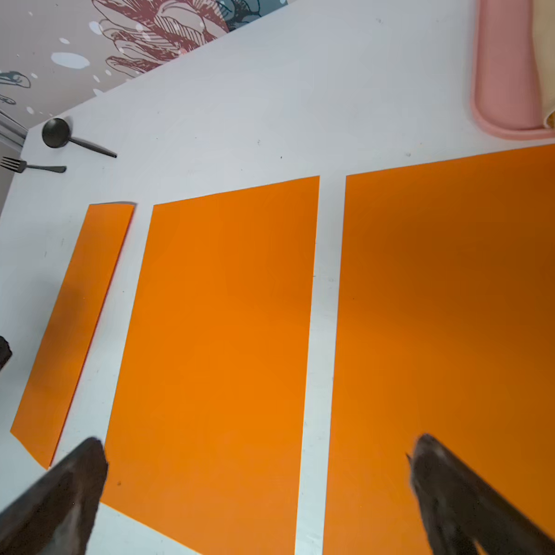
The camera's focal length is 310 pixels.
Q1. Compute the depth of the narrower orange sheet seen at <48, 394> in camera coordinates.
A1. 15.0 inches

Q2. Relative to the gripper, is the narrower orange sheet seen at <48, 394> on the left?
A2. Yes

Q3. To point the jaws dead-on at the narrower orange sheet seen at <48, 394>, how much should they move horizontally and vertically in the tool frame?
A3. Left by 10.0 inches, then down by 8.1 inches

